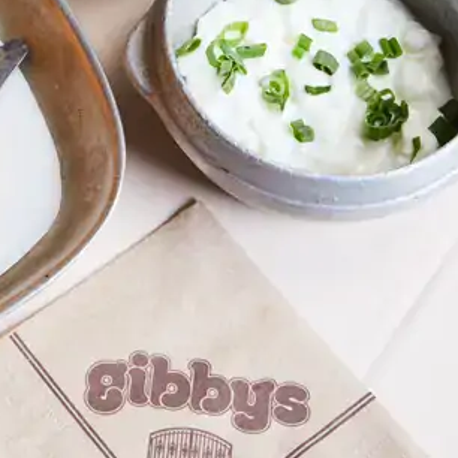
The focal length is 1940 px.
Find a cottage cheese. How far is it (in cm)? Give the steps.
Position in the image: (343, 98)
Edge pixels: (181, 56), (448, 98)
Size in pixels = sqrt((448 - 181)**2 + (98 - 56)**2) = 270 px
Real size ~ 10.2 cm
Depth = focal length * real size / size in pixels = 1940 * 10.2 / 270 = 73.3 cm
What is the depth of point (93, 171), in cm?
73.7
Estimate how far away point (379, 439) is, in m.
0.699
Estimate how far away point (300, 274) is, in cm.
73.3
